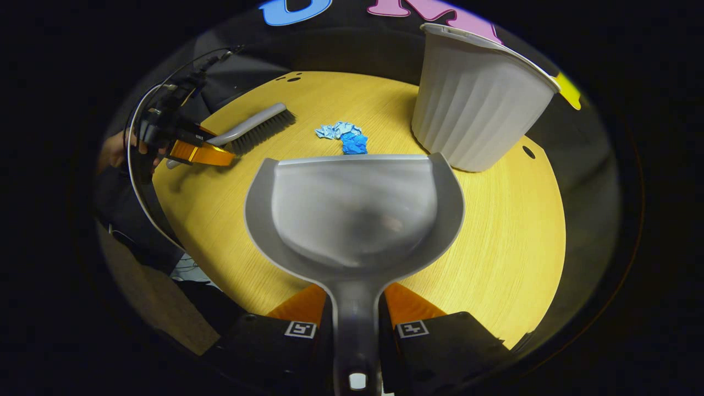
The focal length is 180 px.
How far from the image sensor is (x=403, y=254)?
0.523 ft

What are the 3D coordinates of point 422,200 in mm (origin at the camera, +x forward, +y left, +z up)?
(177, -74, 2)

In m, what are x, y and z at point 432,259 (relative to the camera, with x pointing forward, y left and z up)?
(0.119, -0.060, -0.050)

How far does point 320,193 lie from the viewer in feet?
0.617

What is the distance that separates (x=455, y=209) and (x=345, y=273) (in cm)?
12.3

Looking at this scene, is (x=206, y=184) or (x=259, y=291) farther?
(x=206, y=184)

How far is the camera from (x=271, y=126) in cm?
28.1

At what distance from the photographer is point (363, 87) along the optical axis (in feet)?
1.331

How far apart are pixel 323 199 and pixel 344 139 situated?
0.122m

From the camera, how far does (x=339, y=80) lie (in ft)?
1.445

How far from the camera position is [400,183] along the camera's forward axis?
185mm

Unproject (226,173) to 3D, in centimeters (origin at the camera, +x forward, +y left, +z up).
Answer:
(25.5, 23.1, 5.9)

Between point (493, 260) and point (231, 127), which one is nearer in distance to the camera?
point (493, 260)

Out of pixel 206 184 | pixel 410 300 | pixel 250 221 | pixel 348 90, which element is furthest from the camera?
pixel 348 90

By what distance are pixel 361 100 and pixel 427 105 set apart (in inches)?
8.38

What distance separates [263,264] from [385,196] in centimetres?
17.3

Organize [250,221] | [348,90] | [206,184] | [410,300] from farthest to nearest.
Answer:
[348,90], [206,184], [250,221], [410,300]

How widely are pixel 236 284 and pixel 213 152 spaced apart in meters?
0.220

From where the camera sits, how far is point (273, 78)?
0.507m

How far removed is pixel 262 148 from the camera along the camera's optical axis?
0.281 metres

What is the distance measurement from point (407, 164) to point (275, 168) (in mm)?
156

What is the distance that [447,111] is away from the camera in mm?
180

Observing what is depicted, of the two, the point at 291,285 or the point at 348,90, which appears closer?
the point at 291,285
